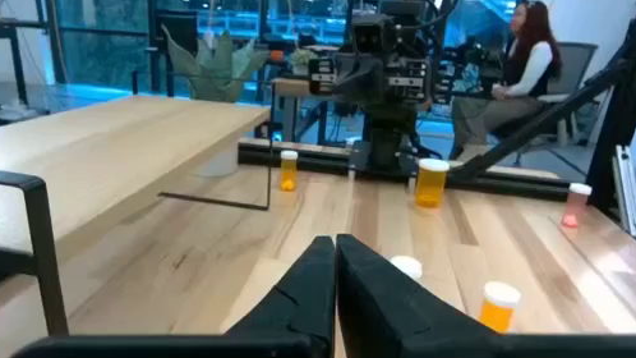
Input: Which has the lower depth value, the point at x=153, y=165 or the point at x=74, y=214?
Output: the point at x=74, y=214
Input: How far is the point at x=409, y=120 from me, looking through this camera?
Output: ~72.5cm
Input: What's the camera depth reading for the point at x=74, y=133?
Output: ~35.5cm
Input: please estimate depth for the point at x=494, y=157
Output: ~73.1cm
